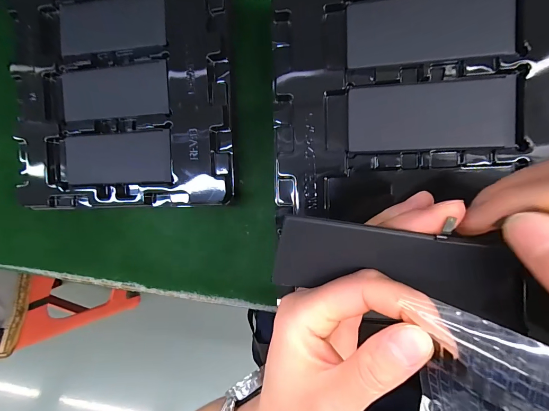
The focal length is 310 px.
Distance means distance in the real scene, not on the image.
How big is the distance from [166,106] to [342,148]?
0.165m

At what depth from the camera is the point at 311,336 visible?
0.150 metres

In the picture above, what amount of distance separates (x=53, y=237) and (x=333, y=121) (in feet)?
1.103

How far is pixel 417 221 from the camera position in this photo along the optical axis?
0.448 ft

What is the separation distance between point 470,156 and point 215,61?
0.215 meters

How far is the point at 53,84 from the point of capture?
298 millimetres

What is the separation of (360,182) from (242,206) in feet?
0.399

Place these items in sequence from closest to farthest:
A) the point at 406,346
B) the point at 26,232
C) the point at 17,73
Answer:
1. the point at 406,346
2. the point at 17,73
3. the point at 26,232

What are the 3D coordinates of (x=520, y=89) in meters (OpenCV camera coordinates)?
(0.163, -0.078, 0.207)

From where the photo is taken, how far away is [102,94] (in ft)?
0.958

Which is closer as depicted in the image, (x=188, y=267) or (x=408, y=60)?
(x=408, y=60)

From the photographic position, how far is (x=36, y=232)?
362 mm

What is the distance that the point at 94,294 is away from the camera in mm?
1128

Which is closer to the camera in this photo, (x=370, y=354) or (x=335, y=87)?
(x=370, y=354)

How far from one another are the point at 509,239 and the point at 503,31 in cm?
17.1

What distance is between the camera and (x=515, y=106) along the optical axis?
0.688 feet

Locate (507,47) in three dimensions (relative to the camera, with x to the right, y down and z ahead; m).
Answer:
(0.156, -0.107, 0.209)

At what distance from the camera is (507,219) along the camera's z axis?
0.388 ft

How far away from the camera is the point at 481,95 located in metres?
0.218

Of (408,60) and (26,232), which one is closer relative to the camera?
(408,60)

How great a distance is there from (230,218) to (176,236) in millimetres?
58

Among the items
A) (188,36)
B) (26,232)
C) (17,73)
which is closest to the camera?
(188,36)

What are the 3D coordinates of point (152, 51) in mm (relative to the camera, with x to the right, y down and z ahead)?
(-110, -140, 280)
